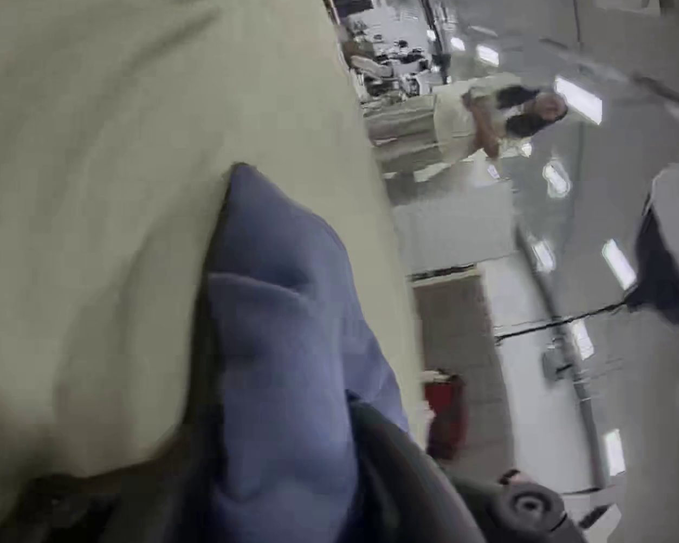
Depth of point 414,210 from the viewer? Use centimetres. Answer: 337.2 centimetres.
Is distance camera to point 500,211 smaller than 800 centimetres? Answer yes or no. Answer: Yes.
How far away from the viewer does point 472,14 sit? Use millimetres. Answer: 5292 millimetres.
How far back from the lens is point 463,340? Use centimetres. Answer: 123.4 centimetres.
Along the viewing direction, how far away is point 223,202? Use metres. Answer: 0.127 metres.
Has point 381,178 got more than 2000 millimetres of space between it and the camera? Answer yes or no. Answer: No.
